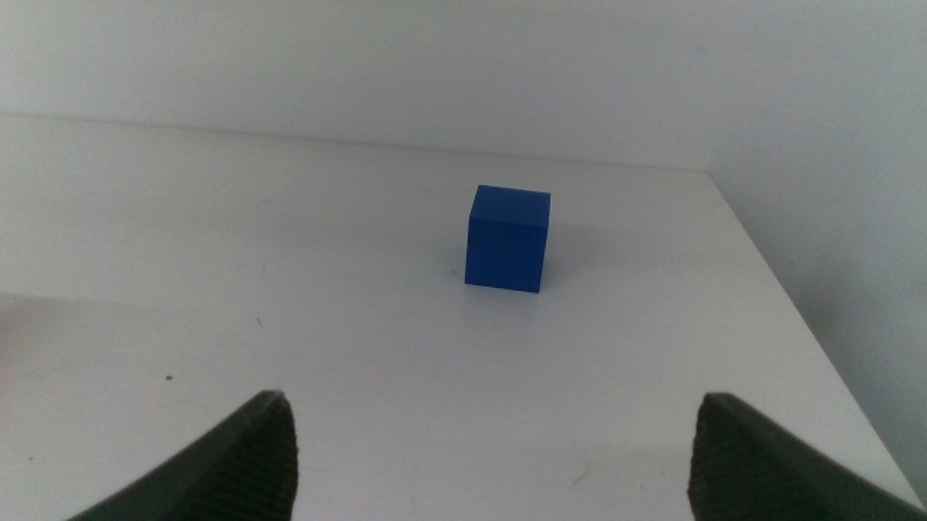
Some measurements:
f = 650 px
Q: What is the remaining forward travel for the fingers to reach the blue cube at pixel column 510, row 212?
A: About 31.3 centimetres
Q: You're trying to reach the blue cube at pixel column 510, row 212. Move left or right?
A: Right
